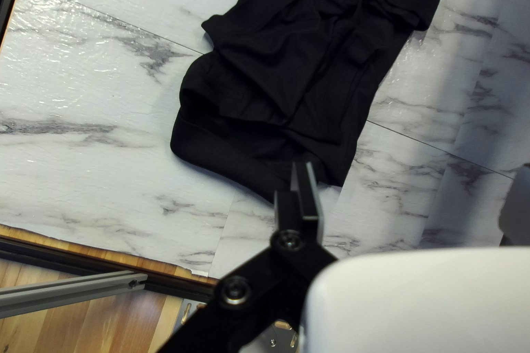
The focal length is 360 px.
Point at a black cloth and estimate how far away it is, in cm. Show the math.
Position in the image: (310, 36)
Endpoints: (207, 20), (372, 99)
Size in pixels = √((372 - 207)² + (99 - 20)²) = 183 px
Actual size ≈ 24.2 cm
Depth = focal length · actual size / size in pixels = 360 · 24.2 / 183 = 47.6 cm
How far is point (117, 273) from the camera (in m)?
0.433
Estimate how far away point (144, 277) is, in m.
0.451
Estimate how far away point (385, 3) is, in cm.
49.2
